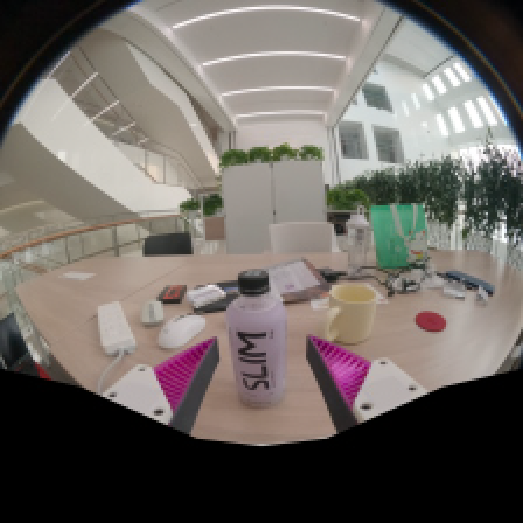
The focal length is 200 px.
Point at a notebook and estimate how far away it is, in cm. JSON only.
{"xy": [297, 281], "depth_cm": 59.4}
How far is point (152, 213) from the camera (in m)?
3.837
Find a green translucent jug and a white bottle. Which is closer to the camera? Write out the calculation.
Green translucent jug: at (398, 234), depth ≈ 66.9 cm
White bottle: at (257, 323), depth ≈ 16.5 cm
Compare the depths: 16.5 < 66.9
Answer: white bottle
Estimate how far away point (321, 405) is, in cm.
19.6
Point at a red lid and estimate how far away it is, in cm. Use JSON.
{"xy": [430, 321], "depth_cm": 31.9}
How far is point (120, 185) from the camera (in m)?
2.705
